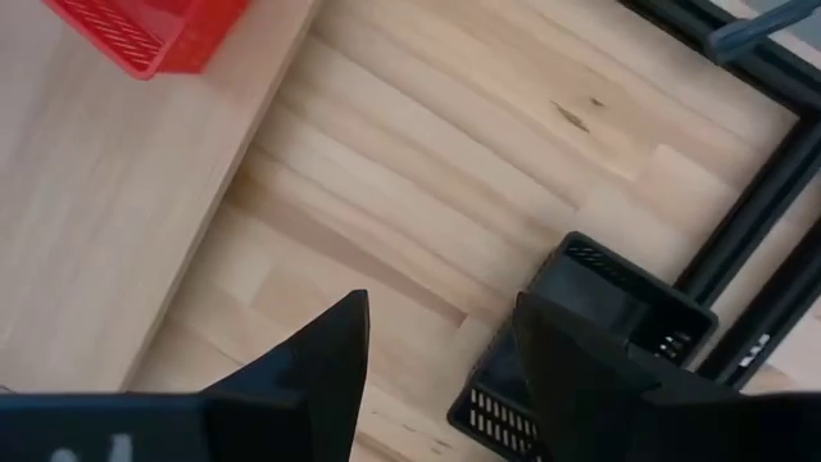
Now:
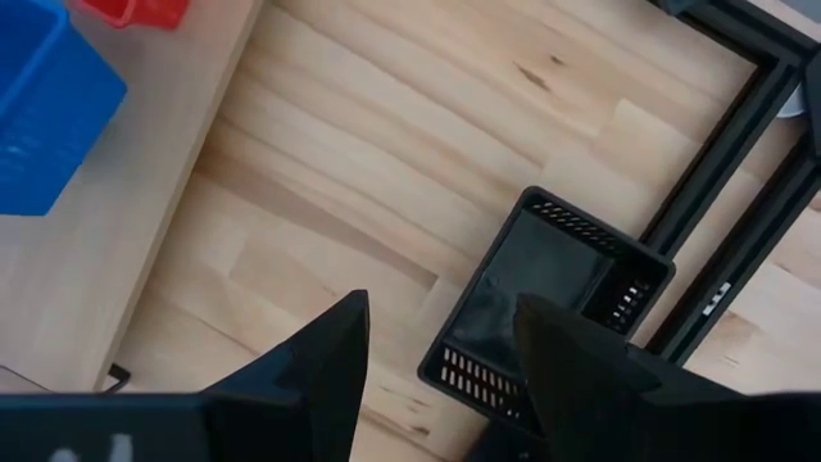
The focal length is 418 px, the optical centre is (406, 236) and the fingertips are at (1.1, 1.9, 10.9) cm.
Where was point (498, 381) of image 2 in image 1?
[525, 426]
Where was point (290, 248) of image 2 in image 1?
[315, 279]
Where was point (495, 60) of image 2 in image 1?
[533, 99]
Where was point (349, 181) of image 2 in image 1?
[380, 214]
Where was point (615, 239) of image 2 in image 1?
[650, 285]
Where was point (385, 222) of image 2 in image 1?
[414, 257]
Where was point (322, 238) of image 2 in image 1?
[350, 270]
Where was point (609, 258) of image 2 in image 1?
[644, 304]
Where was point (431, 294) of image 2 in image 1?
[460, 333]
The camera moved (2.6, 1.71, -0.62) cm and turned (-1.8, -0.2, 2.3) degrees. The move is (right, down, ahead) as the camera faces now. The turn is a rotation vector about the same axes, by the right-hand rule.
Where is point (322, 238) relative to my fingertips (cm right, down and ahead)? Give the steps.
In image 1: (350, 270)
Lens distortion: small
With the camera's turn undone = (350, 270) rotated by (1.8, 0.2, -2.3) degrees = (353, 259)
Disparity in x = 353 - 322 = 31 px
Pixels from centre = 353 - 406 = -53 px
Depth = (focal length * move right - pixels from centre * move ahead) / disparity = (418 * 2.6 - (-53) * (-0.62)) / 31 = (1086.8 - 32.86) / 31 = 1053.94 / 31 = 34.0 cm
Right of the camera = (x - centre x) * depth / focal length = (322 - 406) * 34.0 / 418 = -6.8 cm
Down from the camera = (y - centre y) * depth / focal length = (238 - 236) * 34.0 / 418 = 0.2 cm
Offset = (right, down, depth) - fingertips = (-6.8, 0.2, 34.0) - (1.1, 1.9, 10.9) = (-7.9, -1.7, 23.1) cm
If I closed now, would that point be between the fingertips? no
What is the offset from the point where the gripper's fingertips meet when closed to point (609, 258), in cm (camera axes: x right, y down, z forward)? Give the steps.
In image 1: (644, 304)
Lens distortion: small
With the camera's turn undone = (644, 304) rotated by (1.8, 0.2, -2.3) degrees = (647, 281)
Disparity in x = 647 - 609 = 38 px
Pixels from centre = 647 - 406 = 241 px
Depth = (focal length * move right - pixels from centre * move ahead) / disparity = (418 * 2.6 - 241 * (-0.62)) / 38 = (1086.8 - (-149.42)) / 38 = 1236.22 / 38 = 32.5 cm
Right of the camera ~ 16.0 cm
Down from the camera ~ 1.7 cm
Offset = (right, down, depth) - fingertips = (16.0, 1.7, 32.5) - (1.1, 1.9, 10.9) = (14.9, -0.2, 21.6) cm
If I closed now, would that point be between the fingertips? no
